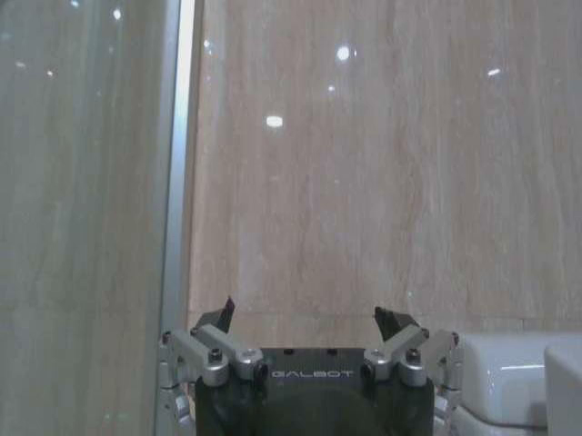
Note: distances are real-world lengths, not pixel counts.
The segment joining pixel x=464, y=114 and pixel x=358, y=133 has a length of 20 cm.
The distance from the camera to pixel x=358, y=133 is 50 cm.
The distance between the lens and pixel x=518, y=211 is 50 cm.
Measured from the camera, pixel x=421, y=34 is 54 cm away.
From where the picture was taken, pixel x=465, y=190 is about 49 cm away.
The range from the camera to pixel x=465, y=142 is 51 cm.
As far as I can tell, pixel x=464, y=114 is 52 cm from the camera.
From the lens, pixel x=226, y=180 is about 47 cm away.
